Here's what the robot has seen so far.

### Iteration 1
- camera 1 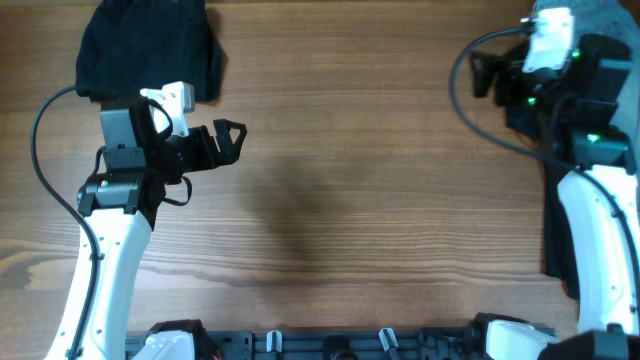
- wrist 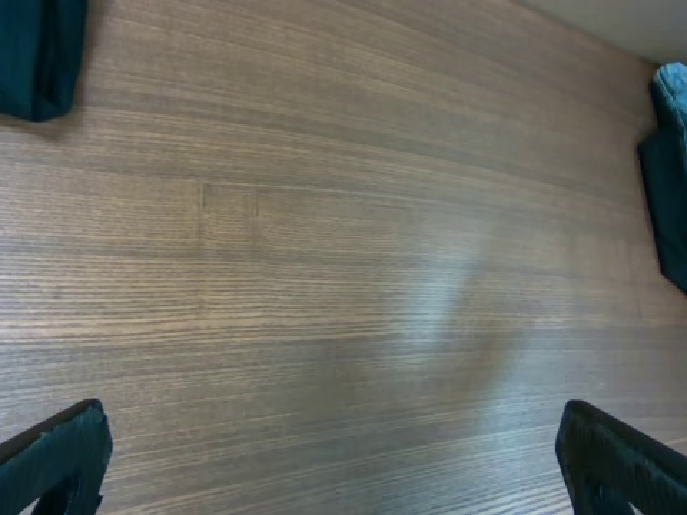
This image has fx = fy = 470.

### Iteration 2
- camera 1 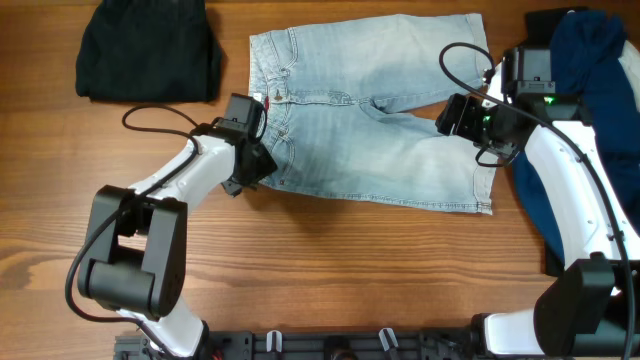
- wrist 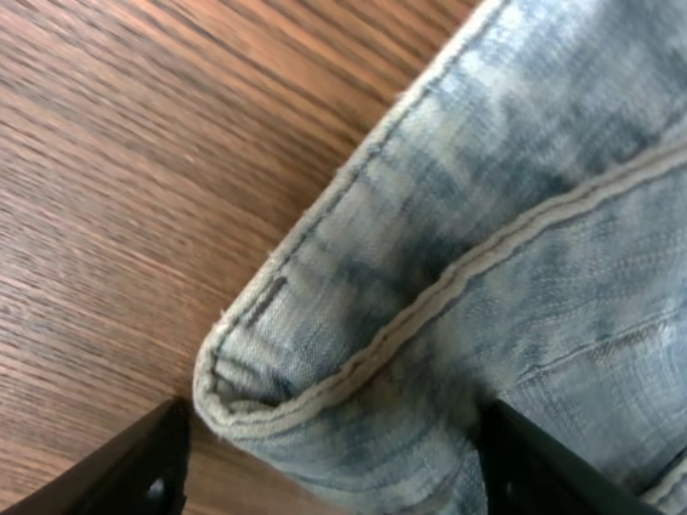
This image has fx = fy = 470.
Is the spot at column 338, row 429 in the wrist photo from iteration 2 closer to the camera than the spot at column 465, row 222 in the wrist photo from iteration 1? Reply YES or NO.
YES.
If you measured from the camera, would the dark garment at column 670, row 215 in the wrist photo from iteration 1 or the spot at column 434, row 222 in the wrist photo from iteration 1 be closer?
The spot at column 434, row 222 in the wrist photo from iteration 1.
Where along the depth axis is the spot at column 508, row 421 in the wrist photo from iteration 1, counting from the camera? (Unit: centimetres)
37.7 cm.
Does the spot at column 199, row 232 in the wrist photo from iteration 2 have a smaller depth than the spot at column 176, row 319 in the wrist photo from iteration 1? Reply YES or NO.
YES.
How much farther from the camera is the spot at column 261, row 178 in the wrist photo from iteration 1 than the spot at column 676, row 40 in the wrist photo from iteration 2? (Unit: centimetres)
23.5 cm.
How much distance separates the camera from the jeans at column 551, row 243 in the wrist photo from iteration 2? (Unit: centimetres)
9.2 cm.
